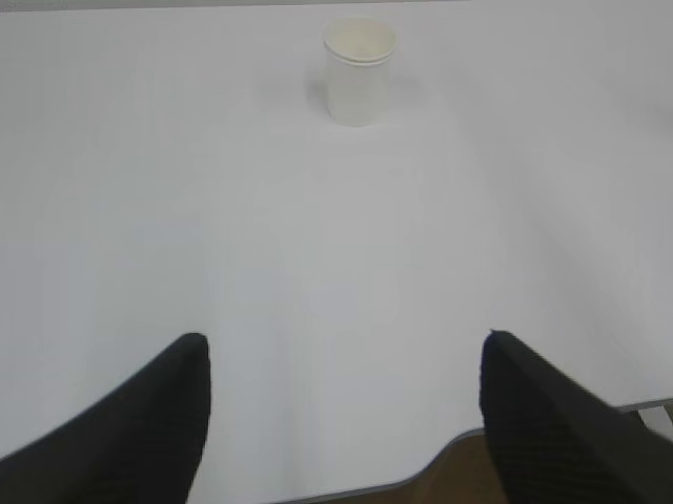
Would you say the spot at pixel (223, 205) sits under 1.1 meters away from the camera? yes
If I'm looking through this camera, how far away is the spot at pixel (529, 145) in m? 0.543 meters
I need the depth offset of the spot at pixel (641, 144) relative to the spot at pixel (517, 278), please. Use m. 0.114 meters
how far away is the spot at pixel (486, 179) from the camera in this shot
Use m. 0.508 meters
